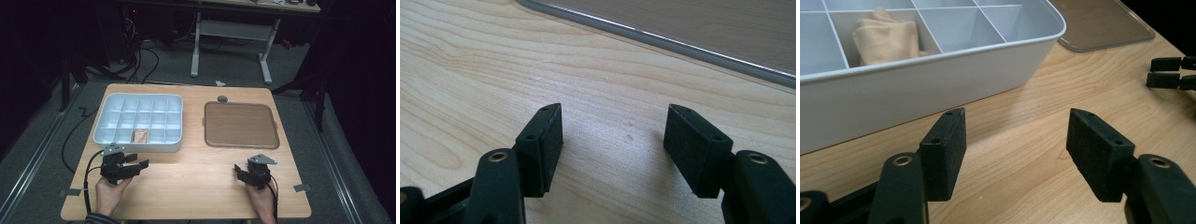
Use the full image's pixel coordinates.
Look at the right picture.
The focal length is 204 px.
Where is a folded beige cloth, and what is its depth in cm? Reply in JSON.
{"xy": [886, 39], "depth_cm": 14.5}
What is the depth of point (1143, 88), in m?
0.328
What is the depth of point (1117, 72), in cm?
32.8
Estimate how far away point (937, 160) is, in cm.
6.9
